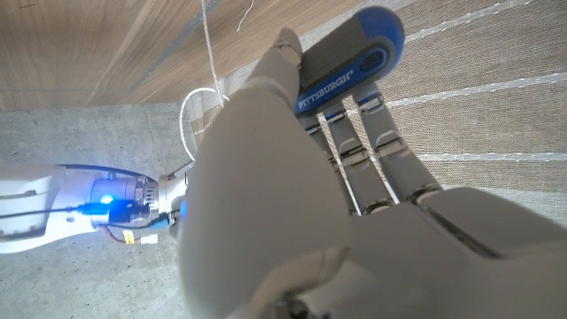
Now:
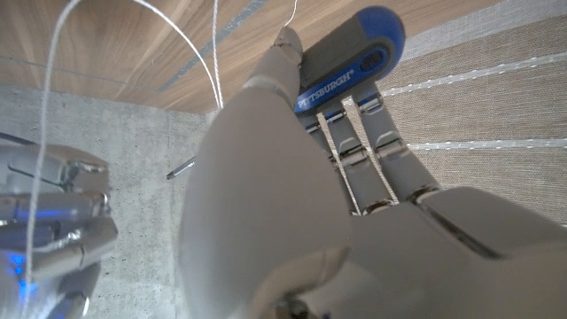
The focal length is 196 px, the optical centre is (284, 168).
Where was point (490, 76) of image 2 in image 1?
[435, 36]
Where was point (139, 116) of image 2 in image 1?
[116, 117]
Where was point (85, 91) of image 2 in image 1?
[54, 104]
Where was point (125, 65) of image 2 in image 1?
[92, 74]
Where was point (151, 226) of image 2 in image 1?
hidden
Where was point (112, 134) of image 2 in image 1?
[95, 141]
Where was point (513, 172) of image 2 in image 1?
[455, 119]
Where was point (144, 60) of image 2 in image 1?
[112, 66]
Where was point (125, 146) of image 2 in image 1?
[111, 150]
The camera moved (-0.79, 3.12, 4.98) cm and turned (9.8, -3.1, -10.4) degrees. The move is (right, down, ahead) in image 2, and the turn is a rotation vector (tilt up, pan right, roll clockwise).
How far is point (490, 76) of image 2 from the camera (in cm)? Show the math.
In image 1: (435, 36)
Lens distortion: small, but non-square pixels can throw off triangulation
Depth ≈ 30.6 cm
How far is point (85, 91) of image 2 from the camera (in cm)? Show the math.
In image 1: (54, 104)
Lens distortion: small, but non-square pixels can throw off triangulation
Depth ≈ 63.6 cm
